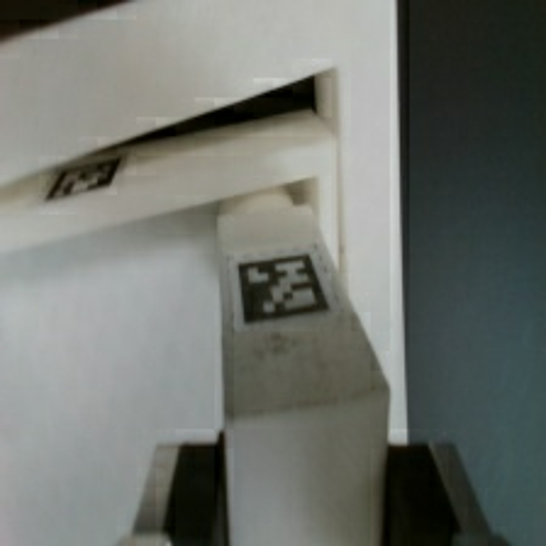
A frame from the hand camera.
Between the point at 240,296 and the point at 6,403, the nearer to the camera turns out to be the point at 240,296.
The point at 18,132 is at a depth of 0.108 meters.
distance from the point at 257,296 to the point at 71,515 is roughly 0.130 meters
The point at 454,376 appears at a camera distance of 0.192 meters.
